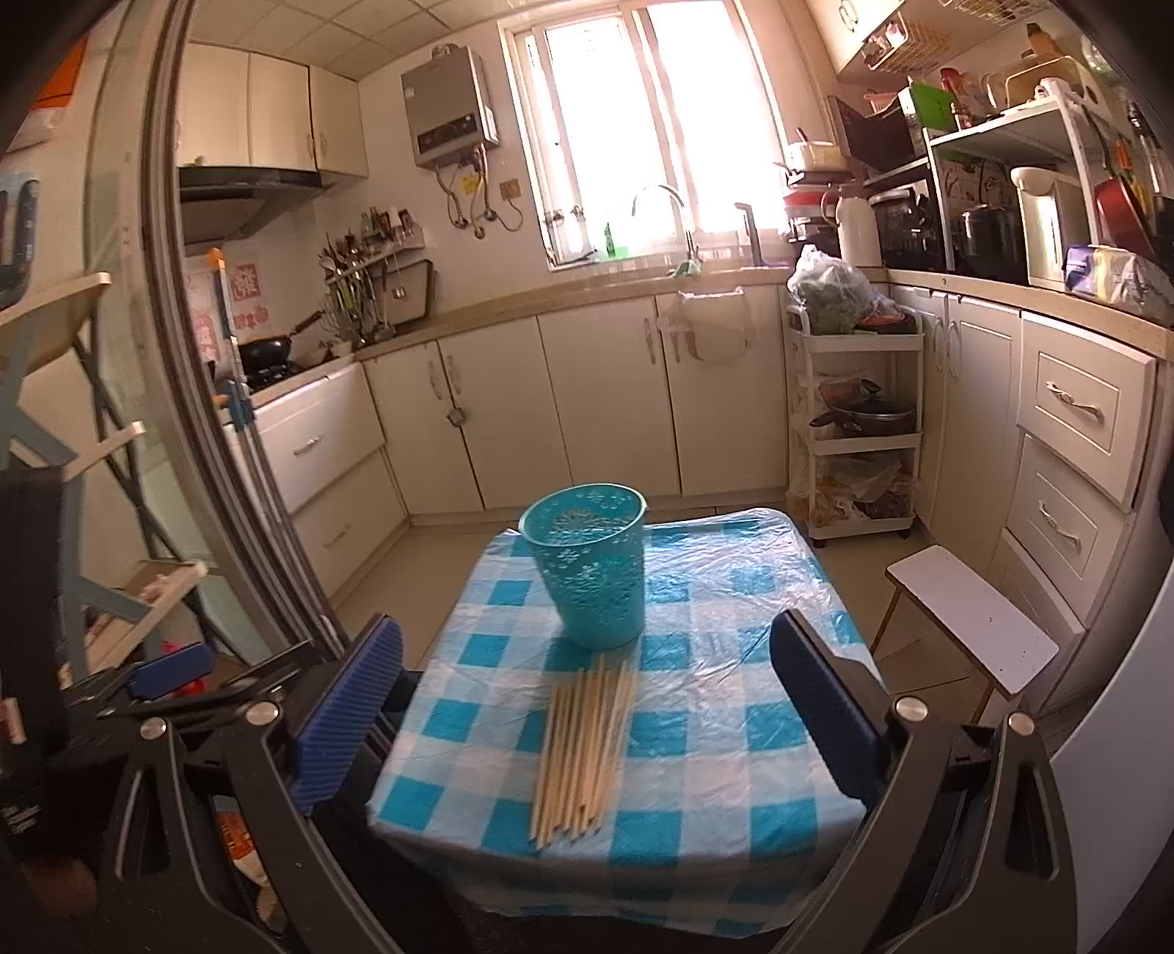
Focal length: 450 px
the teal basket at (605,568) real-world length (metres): 0.187
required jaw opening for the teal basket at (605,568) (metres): 0.110
